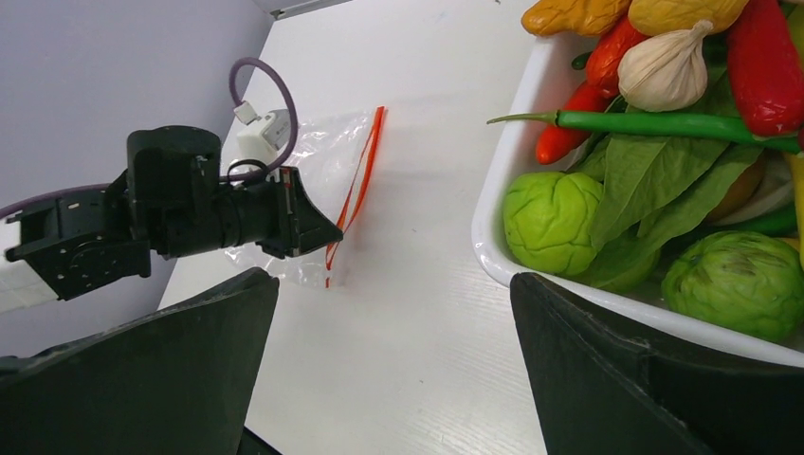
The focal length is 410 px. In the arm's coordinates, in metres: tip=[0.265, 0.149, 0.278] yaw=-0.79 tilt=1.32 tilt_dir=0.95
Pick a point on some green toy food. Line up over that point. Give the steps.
Green toy food: at (551, 201)
Spot straight below the gripper: (565, 345)
Error right in the picture ≈ 0.036 m, ignoring height (the point only appears left of the landing spot because of the viewpoint)
Error up in the picture ≈ 0.065 m
Picture right, in the arm's axes = (cos(yaw), sin(yaw)) = (cos(-0.79), sin(-0.79)) = (0.704, -0.710)
Picture up, in the arm's axes = (-sin(yaw), cos(yaw)) = (0.710, 0.704)
Move = error right × picture right + error up × picture up = 0.036 × (0.704, -0.710) + 0.065 × (0.710, 0.704) = (0.071, 0.020) m
New position = tip + move = (0.265, 0.149) + (0.071, 0.020) = (0.336, 0.169) m
Length of the move = √(0.071² + 0.020²) = 0.074 m
Lined up to begin with (within 0.02 m)? 0.074 ≥ 0.02, so no
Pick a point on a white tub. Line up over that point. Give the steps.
White tub: at (551, 80)
Spot straight below the gripper: (565, 345)
Error right in the picture ≈ 0.045 m, ignoring height (the point only appears left of the landing spot because of the viewpoint)
Error up in the picture ≈ 0.175 m
Picture right, in the arm's axes = (cos(yaw), sin(yaw)) = (cos(-0.79), sin(-0.79)) = (0.704, -0.710)
Picture up, in the arm's axes = (-sin(yaw), cos(yaw)) = (0.710, 0.704)
Move = error right × picture right + error up × picture up = 0.045 × (0.704, -0.710) + 0.175 × (0.710, 0.704) = (0.156, 0.091) m
New position = tip + move = (0.265, 0.149) + (0.156, 0.091) = (0.421, 0.240) m
Length of the move = √(0.156² + 0.091²) = 0.181 m
Lined up to begin with (within 0.02 m)? 0.181 ≥ 0.02, so no
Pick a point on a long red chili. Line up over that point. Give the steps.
Long red chili: at (766, 75)
Spot straight below the gripper: (565, 345)
Error right in the picture ≈ 0.151 m
Error up in the picture ≈ 0.115 m
Picture right, in the arm's axes = (cos(yaw), sin(yaw)) = (cos(-0.79), sin(-0.79)) = (0.704, -0.710)
Picture up, in the arm's axes = (-sin(yaw), cos(yaw)) = (0.710, 0.704)
Move = error right × picture right + error up × picture up = 0.151 × (0.704, -0.710) + 0.115 × (0.710, 0.704) = (0.188, -0.026) m
New position = tip + move = (0.265, 0.149) + (0.188, -0.026) = (0.453, 0.123) m
Length of the move = √(0.188² + (-0.026)²) = 0.190 m
Lined up to begin with (within 0.02 m)? 0.190 ≥ 0.02, so no
